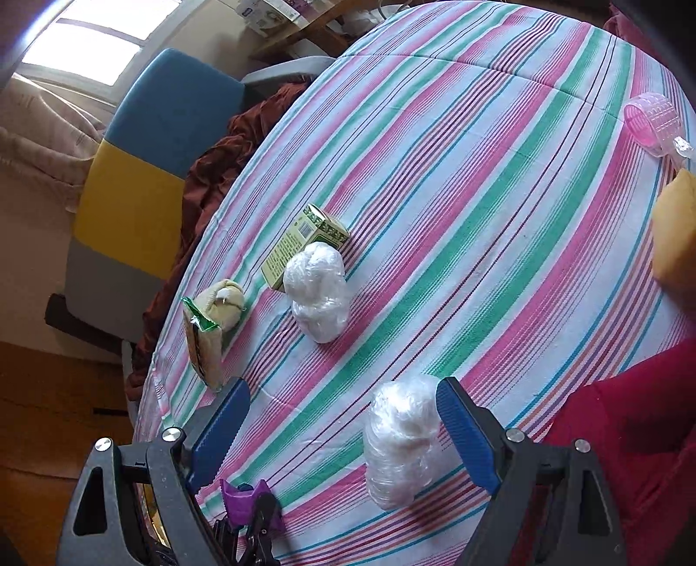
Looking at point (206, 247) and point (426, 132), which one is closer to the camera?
point (426, 132)

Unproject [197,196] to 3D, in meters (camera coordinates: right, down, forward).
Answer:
(-0.298, -0.223, 0.462)

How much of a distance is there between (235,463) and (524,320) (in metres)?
0.293

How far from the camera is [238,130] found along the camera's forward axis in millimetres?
473

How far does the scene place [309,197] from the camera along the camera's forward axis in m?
0.246

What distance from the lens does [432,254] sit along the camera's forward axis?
0.528 feet

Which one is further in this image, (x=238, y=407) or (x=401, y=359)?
(x=401, y=359)

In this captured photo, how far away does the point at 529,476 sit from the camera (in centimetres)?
4.8

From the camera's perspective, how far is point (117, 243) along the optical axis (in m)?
0.677

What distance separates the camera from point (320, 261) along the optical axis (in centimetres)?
17.1

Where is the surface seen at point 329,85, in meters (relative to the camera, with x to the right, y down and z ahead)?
(-0.018, -0.304, 0.280)

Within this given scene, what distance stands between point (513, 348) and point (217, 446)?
0.144 metres

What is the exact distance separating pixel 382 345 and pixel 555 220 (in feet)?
0.448

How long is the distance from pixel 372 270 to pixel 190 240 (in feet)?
1.457

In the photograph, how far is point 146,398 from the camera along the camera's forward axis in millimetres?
468

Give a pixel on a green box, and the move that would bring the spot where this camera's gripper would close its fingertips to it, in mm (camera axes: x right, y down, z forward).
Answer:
(300, 246), offset (-32, -79, 63)

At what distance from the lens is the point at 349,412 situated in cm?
17.2

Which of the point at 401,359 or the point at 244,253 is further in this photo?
the point at 244,253
